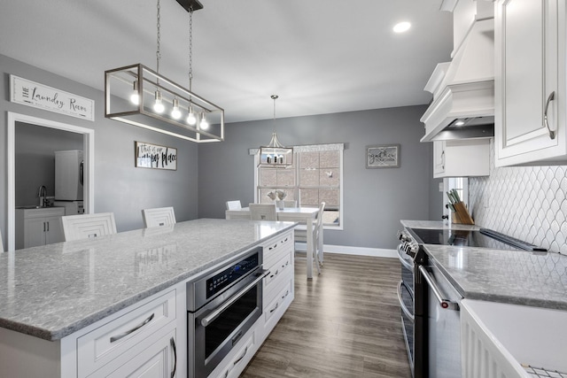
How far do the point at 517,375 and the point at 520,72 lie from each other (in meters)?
1.06

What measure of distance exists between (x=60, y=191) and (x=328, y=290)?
4.43 m

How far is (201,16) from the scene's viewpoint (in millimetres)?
2135

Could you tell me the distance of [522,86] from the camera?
988mm

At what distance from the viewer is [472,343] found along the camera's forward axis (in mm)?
794

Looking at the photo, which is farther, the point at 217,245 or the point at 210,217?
the point at 210,217

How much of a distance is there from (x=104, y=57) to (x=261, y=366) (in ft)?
10.9

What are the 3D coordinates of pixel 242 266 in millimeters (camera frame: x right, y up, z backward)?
(-241, -451, -1517)

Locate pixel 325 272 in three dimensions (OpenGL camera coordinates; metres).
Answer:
(0.61, -1.21, -3.76)

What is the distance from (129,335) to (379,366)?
5.42ft

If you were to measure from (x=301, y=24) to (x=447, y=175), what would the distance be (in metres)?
1.81

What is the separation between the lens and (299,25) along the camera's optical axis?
2256mm

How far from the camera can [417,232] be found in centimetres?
198

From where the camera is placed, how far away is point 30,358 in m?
0.69

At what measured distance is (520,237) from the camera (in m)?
1.62

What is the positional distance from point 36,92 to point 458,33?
4.21 m

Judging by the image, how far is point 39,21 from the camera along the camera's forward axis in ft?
7.20

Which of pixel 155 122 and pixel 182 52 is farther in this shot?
pixel 155 122

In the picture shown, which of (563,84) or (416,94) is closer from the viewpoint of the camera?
(563,84)

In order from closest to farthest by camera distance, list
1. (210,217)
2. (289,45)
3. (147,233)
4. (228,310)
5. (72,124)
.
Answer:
(228,310) < (147,233) < (289,45) < (72,124) < (210,217)

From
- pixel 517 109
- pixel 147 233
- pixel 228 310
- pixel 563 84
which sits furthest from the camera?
pixel 147 233

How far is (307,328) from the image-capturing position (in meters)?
2.24

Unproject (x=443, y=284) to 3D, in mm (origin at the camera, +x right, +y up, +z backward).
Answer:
(702, -420, -1139)
